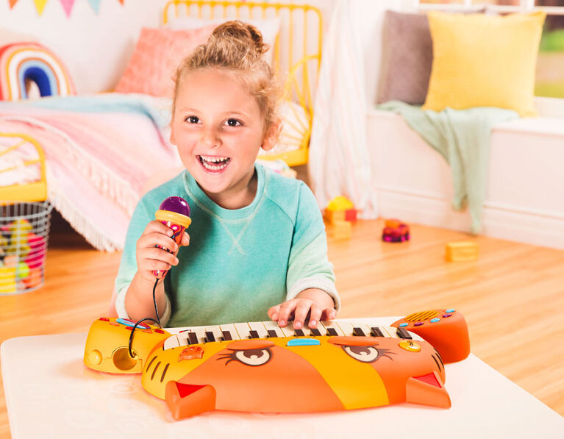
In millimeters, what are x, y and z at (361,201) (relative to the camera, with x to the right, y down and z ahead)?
(374, -83, 3443)

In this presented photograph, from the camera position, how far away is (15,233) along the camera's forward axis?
245 centimetres

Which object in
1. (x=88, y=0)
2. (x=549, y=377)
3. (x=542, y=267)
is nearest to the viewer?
(x=549, y=377)

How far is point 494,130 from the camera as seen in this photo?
9.93ft

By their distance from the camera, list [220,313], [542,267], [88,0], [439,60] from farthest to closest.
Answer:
[88,0]
[439,60]
[542,267]
[220,313]

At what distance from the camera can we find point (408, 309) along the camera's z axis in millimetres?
2160

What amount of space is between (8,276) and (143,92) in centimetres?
159

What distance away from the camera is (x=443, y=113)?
315 cm

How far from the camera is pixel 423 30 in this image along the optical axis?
3.39m

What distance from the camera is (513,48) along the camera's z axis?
3127 mm

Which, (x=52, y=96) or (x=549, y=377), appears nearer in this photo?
(x=549, y=377)

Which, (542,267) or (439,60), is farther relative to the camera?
(439,60)

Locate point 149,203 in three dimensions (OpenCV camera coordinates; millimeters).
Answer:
(-192, -23, 1060)

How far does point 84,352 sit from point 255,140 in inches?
16.5

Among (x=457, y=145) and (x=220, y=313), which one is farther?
(x=457, y=145)

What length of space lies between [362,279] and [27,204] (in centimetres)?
140

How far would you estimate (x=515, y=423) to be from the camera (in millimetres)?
618

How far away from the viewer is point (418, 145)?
10.9ft

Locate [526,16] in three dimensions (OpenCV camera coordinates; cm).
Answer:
(106, -88, 316)

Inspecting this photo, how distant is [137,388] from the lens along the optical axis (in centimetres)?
69

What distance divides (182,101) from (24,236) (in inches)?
65.3

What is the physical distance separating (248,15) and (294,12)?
319mm

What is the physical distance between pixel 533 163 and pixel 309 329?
7.98 feet
